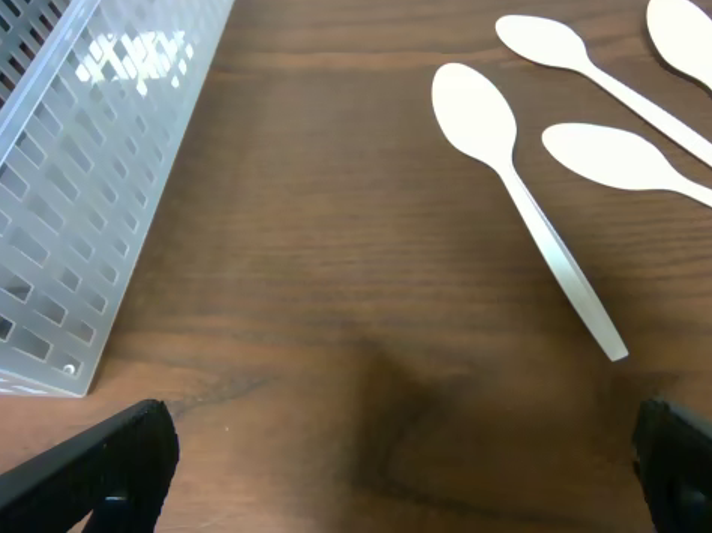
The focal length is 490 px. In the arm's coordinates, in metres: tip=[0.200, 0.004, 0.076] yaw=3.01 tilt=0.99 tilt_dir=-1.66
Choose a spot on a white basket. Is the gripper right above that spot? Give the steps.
White basket: at (63, 72)
Going straight down, the gripper lands at: (412, 494)
Gap right in the picture ≈ -0.123 m
Gap up in the picture ≈ 0.130 m
Picture right, in the arm's axes = (cos(yaw), sin(yaw)) = (cos(3.01), sin(3.01)) = (-0.991, 0.131)
Picture up, in the arm's axes = (-sin(yaw), cos(yaw)) = (-0.131, -0.991)
Move = gap right · picture right + gap up · picture up = -0.123 · (-0.991, 0.131) + 0.130 · (-0.131, -0.991) = (0.105, -0.145) m
Goal = tip + move = (0.200, 0.004) + (0.105, -0.145) = (0.305, -0.141) m
Length of the move = √(0.105² + (-0.145)²) = 0.179 m
Lined up (within 0.02 m)? 0.179 ≥ 0.02, so no
